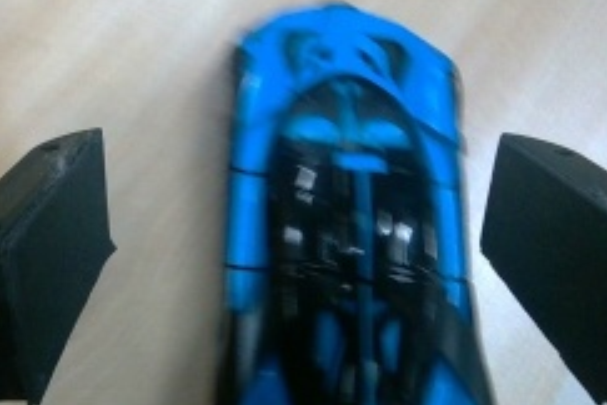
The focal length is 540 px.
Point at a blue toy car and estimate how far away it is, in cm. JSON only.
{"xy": [355, 371], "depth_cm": 13.0}
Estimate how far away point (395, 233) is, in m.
0.142
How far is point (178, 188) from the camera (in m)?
0.170
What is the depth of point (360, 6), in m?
0.199
